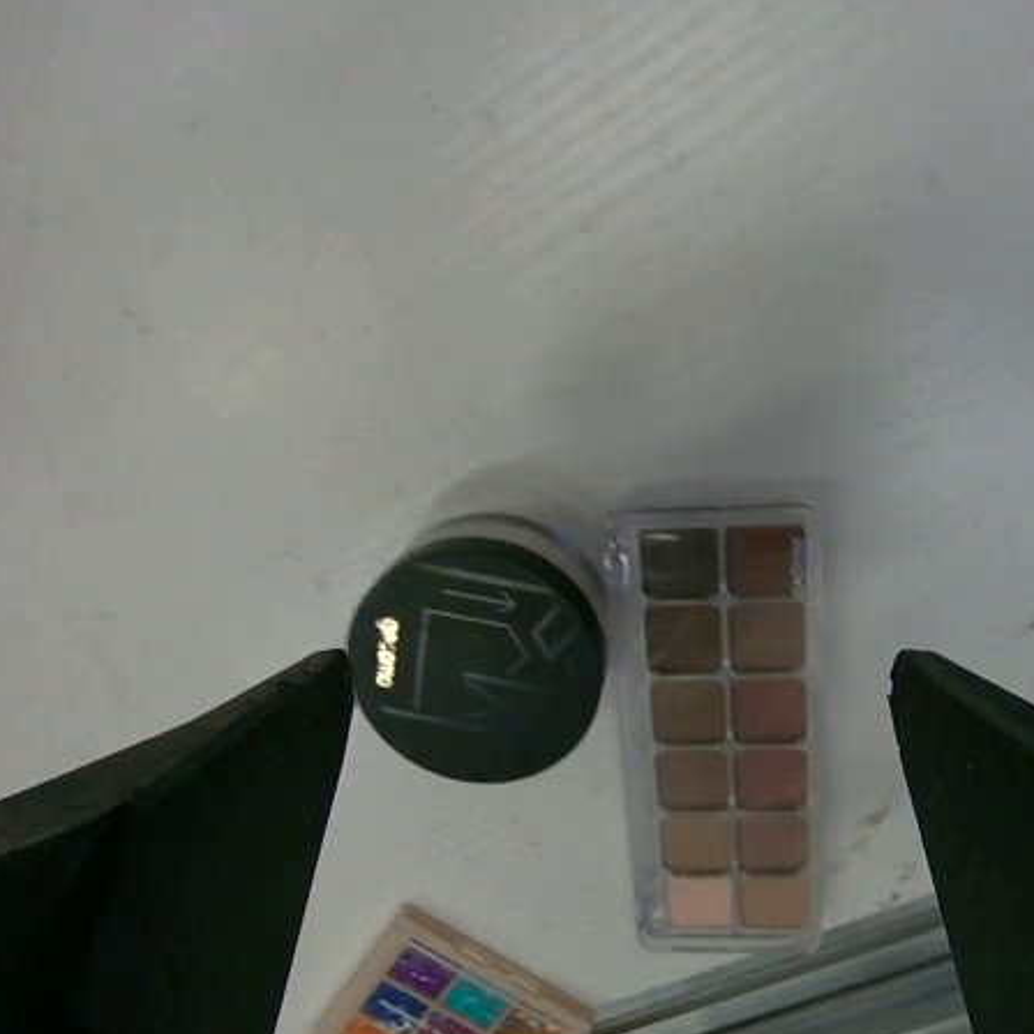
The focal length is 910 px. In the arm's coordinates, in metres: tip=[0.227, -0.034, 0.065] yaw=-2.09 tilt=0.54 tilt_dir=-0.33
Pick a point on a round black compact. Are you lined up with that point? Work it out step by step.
Round black compact: pixel (478, 649)
Going straight down, the gripper lands at: (654, 530)
Offset right in the image ≈ -0.040 m
Offset up in the image ≈ -0.024 m
Image right, in the arm's axes = (cos(yaw), sin(yaw)) = (cos(-2.09), sin(-2.09)) = (-0.496, -0.868)
Image up, in the arm's axes = (-sin(yaw), cos(yaw)) = (0.868, -0.496)
Move = offset right × image right + offset up × image up = -0.040 × (-0.496, -0.868) + (-0.024) × (0.868, -0.496) = (-0.001, 0.047) m
New position = tip + move = (0.227, -0.034) + (-0.001, 0.047) = (0.226, 0.013) m
Distance to move = √((-0.001)² + 0.047²) = 0.047 m
Lined up (within 0.02 m)? 0.047 ≥ 0.02, so no
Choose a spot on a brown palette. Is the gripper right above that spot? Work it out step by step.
Brown palette: pixel (721, 723)
Going straight down, the gripper lands at: (654, 530)
Offset right in the image ≈ 0.017 m
Offset up in the image ≈ -0.054 m
Image right, in the arm's axes = (cos(yaw), sin(yaw)) = (cos(-2.09), sin(-2.09)) = (-0.496, -0.868)
Image up, in the arm's axes = (-sin(yaw), cos(yaw)) = (0.868, -0.496)
Move = offset right × image right + offset up × image up = 0.017 × (-0.496, -0.868) + (-0.054) × (0.868, -0.496) = (-0.055, 0.012) m
New position = tip + move = (0.227, -0.034) + (-0.055, 0.012) = (0.172, -0.022) m
Distance to move = √((-0.055)² + 0.012²) = 0.056 m
Lined up (within 0.02 m)? 0.056 ≥ 0.02, so no
